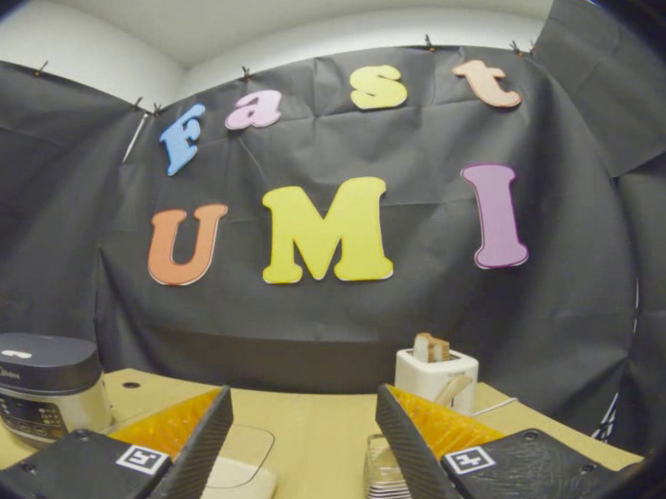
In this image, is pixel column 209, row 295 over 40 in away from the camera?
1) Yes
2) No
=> 2
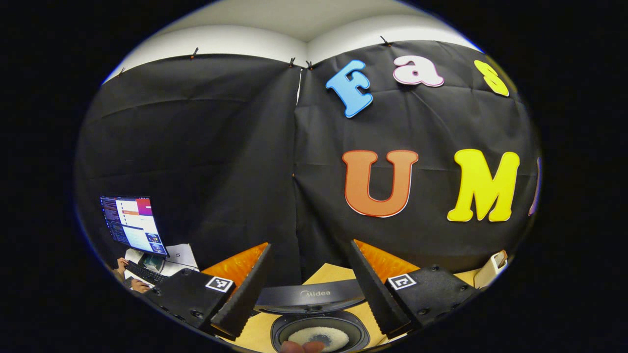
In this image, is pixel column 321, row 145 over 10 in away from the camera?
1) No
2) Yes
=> 2
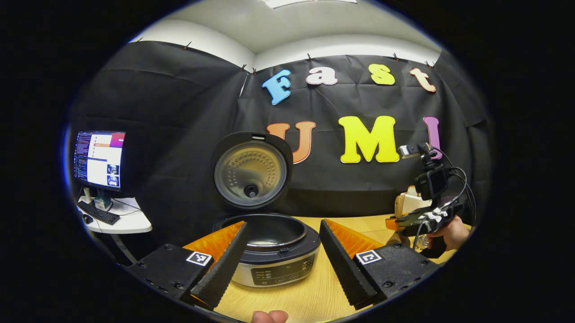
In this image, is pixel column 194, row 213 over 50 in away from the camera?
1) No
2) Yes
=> 1
